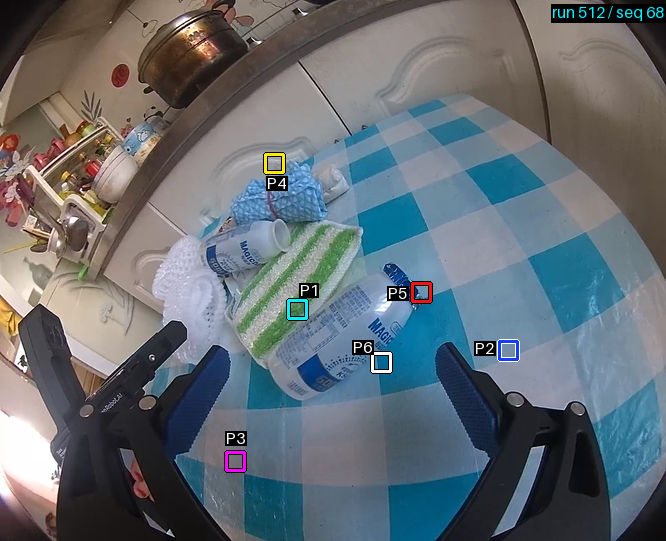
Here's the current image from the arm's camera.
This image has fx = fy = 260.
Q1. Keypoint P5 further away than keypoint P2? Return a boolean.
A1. true

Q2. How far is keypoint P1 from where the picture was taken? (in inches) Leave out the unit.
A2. 7

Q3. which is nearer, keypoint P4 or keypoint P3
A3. keypoint P3

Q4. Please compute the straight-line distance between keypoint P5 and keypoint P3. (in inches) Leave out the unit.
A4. 8

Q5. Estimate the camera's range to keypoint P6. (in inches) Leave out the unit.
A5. 6

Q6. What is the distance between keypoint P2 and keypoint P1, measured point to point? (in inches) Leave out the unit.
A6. 6

